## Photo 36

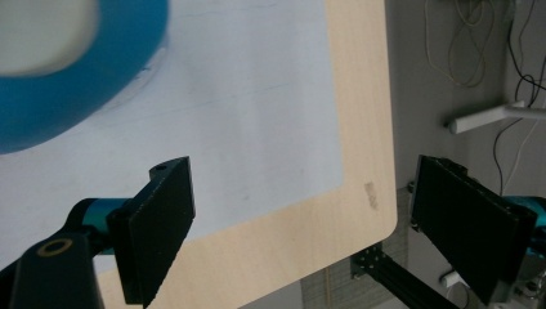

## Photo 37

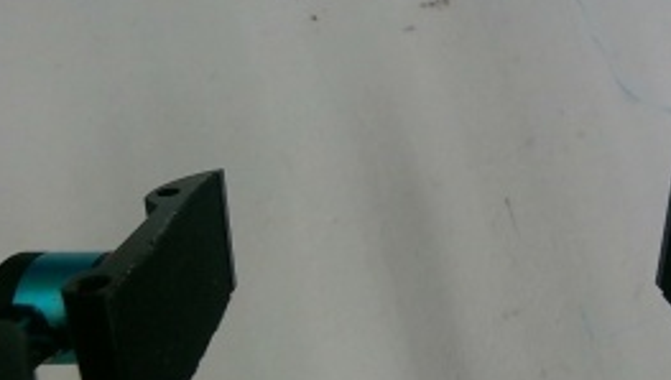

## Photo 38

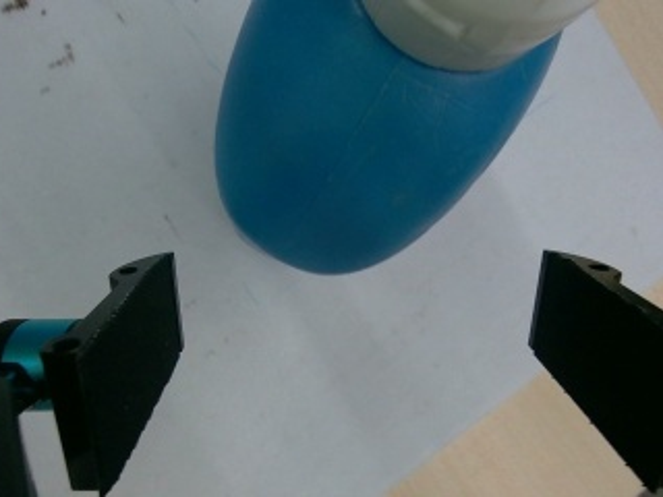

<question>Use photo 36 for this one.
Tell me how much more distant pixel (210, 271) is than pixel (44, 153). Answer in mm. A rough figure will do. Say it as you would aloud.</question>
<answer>eighty-five millimetres</answer>
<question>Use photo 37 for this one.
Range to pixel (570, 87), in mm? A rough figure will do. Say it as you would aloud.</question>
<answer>two hundred twenty-six millimetres</answer>
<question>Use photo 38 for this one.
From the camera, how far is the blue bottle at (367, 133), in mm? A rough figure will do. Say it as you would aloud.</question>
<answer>sixty-nine millimetres</answer>
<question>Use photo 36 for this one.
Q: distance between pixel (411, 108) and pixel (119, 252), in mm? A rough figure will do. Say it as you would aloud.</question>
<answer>one thousand three hundred seventy-two millimetres</answer>
